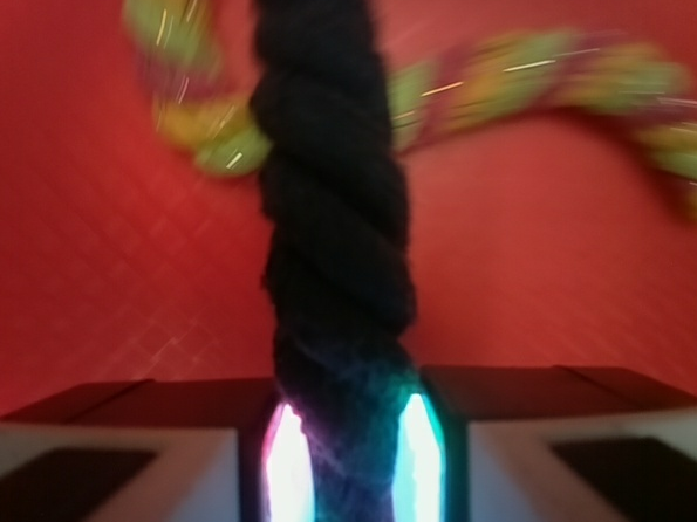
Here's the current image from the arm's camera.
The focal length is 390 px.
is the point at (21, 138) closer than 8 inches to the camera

Yes.

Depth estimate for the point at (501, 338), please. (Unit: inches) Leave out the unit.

4.6

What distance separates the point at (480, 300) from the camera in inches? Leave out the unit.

4.5

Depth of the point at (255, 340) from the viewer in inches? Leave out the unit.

4.4

